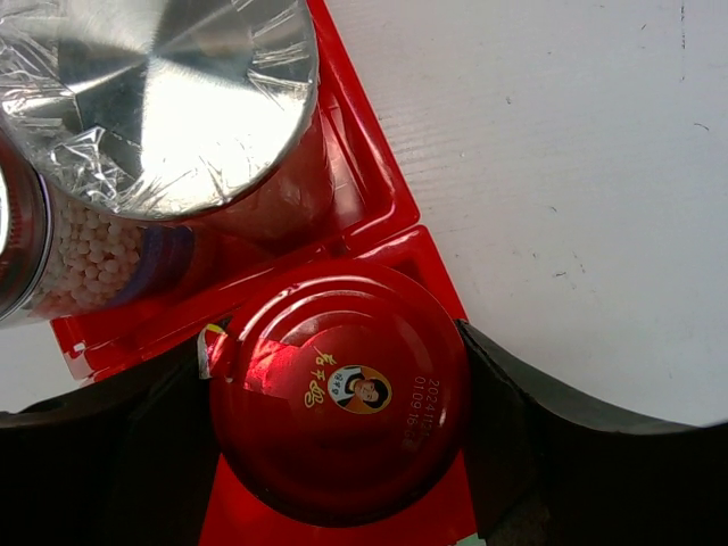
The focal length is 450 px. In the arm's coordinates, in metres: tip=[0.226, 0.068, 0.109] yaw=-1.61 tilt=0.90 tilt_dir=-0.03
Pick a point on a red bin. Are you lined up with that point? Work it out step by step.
Red bin: at (375, 193)
Going straight down, the gripper lands at: (345, 329)
Offset right in the image ~ 0.011 m
Offset up in the image ~ 0.051 m
Image right, in the arm's axes = (cos(yaw), sin(yaw)) = (cos(-1.61), sin(-1.61)) = (-0.039, -0.999)
Image up, in the arm's axes = (-sin(yaw), cos(yaw)) = (0.999, -0.039)
Move = offset right * image right + offset up * image up = 0.011 * (-0.039, -0.999) + 0.051 * (0.999, -0.039) = (0.051, -0.013) m
New position = tip + move = (0.226, 0.068) + (0.051, -0.013) = (0.277, 0.055) m
Distance to move = sqrt(0.051**2 + (-0.013)**2) = 0.053 m
Lined up (within 0.02 m)? 0.053 >= 0.02, so no
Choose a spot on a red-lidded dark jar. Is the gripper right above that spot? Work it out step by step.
Red-lidded dark jar: at (340, 393)
Going straight down, the gripper lands at: (345, 329)
Offset right in the image ~ 0.001 m
Offset up in the image ~ -0.010 m
Image right, in the arm's axes = (cos(yaw), sin(yaw)) = (cos(-1.61), sin(-1.61)) = (-0.039, -0.999)
Image up, in the arm's axes = (-sin(yaw), cos(yaw)) = (0.999, -0.039)
Move = offset right * image right + offset up * image up = 0.001 * (-0.039, -0.999) + (-0.010) * (0.999, -0.039) = (-0.010, -0.001) m
New position = tip + move = (0.226, 0.068) + (-0.010, -0.001) = (0.216, 0.067) m
Distance to move = sqrt((-0.010)**2 + (-0.001)**2) = 0.010 m
Lined up (within 0.02 m)? 0.010 < 0.02, so yes
